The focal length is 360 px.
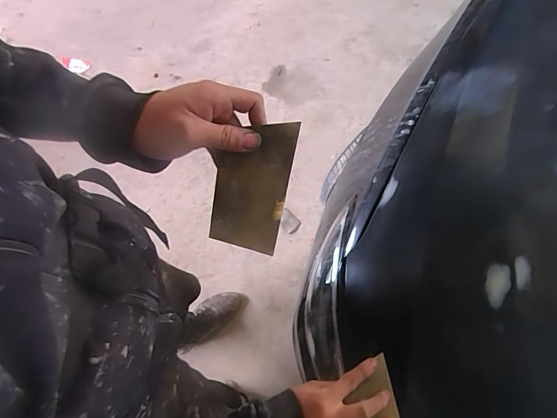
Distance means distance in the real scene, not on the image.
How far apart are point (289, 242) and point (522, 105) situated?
1.103 meters

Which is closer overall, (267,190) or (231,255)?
(267,190)

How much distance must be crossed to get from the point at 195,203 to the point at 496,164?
135.5 centimetres

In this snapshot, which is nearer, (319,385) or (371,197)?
(319,385)

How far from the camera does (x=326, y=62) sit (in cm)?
211.4

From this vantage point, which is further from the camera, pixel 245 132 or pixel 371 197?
pixel 371 197

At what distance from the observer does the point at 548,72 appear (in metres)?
0.602

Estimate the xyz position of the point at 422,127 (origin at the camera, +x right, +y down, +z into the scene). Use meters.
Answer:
(0.274, -0.155, 0.665)

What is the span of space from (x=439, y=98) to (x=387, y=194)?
22.6cm

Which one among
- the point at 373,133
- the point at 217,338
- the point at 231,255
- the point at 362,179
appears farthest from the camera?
the point at 231,255

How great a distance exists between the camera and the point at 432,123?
0.650 meters

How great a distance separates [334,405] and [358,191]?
1.473ft

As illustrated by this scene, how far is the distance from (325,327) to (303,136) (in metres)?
1.249

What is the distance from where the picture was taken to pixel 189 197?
169.8cm

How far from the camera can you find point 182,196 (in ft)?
5.550

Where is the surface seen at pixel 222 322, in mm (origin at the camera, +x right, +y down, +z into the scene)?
(-216, 442, 1418)

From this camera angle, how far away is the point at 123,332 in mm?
350

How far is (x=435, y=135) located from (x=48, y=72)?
56.6cm

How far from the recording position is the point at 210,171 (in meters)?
1.769

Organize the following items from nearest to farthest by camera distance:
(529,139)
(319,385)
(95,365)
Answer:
(95,365) < (319,385) < (529,139)

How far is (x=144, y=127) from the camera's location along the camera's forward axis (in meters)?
0.325

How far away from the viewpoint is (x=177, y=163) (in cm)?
176.2

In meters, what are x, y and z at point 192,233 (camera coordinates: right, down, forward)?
(-0.375, 0.108, 1.620)
